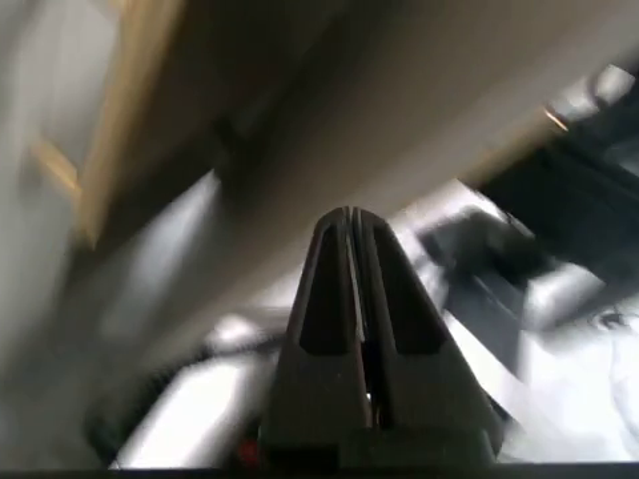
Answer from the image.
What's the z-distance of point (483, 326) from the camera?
53.6 centimeters.

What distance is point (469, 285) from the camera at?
56.0 centimeters.

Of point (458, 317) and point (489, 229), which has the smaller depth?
Point (458, 317).

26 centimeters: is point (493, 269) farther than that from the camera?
Yes.

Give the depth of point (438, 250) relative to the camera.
59.0 centimeters.

